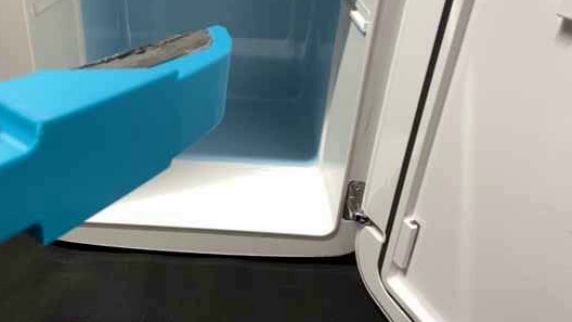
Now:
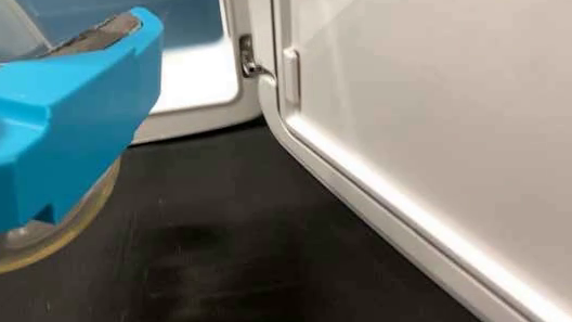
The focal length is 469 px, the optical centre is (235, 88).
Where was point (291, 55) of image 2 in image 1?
[412, 226]
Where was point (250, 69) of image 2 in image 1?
[356, 217]
